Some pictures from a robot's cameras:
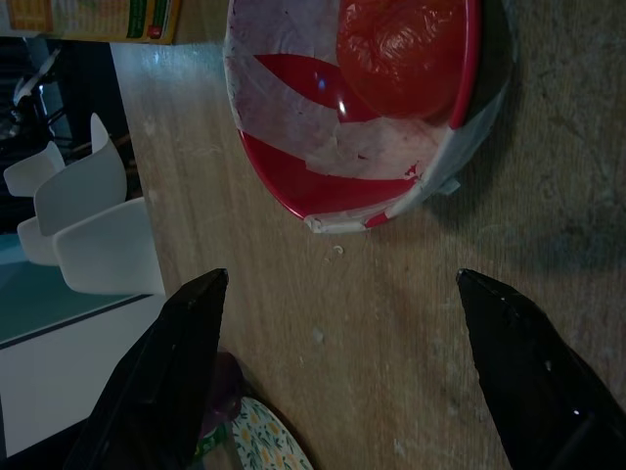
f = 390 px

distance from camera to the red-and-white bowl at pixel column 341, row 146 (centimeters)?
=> 18.7 cm
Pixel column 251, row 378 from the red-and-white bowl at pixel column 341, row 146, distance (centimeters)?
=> 26.4 cm
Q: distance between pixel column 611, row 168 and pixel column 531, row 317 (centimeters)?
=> 7.9 cm
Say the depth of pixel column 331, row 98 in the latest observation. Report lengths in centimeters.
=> 18.9 cm
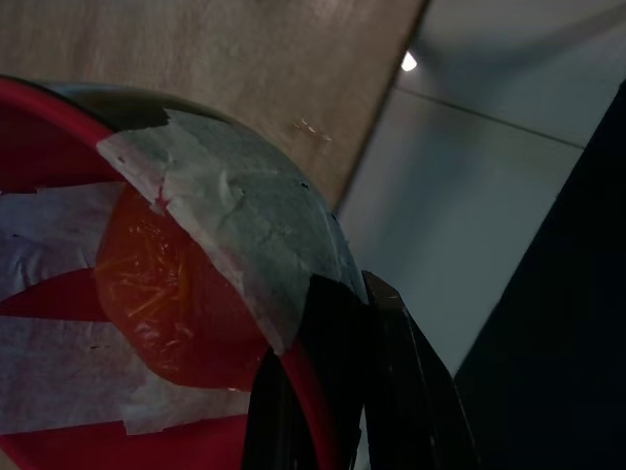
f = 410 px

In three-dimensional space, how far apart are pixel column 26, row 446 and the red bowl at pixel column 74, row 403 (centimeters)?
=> 1.6 cm
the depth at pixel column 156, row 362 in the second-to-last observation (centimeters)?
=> 7.0 cm
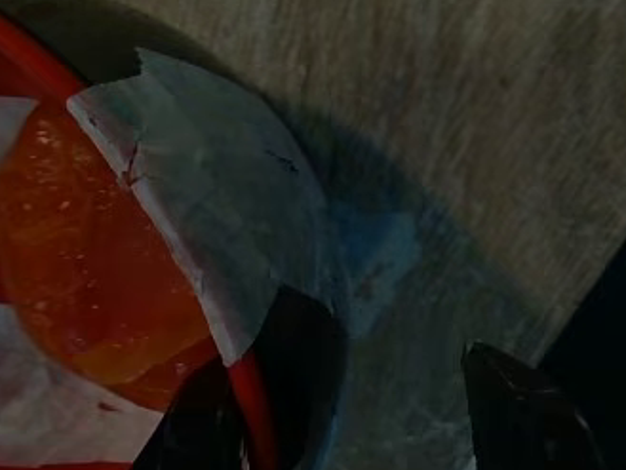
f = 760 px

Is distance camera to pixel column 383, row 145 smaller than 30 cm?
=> Yep
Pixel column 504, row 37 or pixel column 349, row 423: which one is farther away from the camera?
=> Pixel column 349, row 423
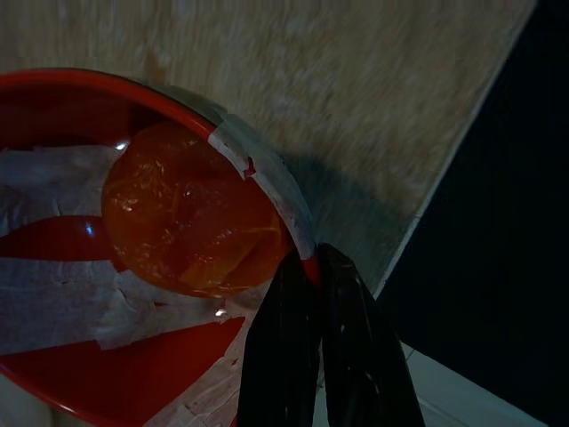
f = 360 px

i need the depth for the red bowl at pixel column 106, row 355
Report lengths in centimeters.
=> 14.8 cm
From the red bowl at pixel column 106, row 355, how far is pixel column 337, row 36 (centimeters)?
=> 16.2 cm
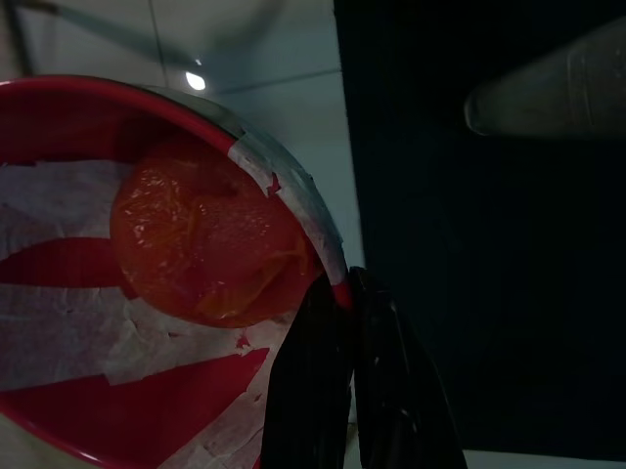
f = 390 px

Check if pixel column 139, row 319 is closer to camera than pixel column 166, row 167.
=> Nope
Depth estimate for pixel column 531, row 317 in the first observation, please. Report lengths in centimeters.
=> 7.9 cm
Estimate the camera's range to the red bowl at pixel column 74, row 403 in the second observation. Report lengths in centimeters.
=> 13.4 cm
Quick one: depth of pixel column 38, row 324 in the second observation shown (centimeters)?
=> 13.0 cm
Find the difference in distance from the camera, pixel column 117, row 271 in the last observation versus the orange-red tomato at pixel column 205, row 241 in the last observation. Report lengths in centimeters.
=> 2.3 cm
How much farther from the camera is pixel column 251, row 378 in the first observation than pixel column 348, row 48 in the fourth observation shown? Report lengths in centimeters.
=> 22.8 cm
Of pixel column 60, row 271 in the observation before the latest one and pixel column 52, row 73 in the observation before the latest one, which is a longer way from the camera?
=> Pixel column 60, row 271 in the observation before the latest one
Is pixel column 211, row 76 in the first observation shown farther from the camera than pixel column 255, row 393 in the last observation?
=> Yep
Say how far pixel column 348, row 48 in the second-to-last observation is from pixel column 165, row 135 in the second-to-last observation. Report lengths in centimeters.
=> 8.1 cm
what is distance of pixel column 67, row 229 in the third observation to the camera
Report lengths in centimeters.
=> 15.7 cm
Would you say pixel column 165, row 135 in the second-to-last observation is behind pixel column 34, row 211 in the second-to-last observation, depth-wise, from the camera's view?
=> Nope
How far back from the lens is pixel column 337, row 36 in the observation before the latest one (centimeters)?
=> 14.1 cm
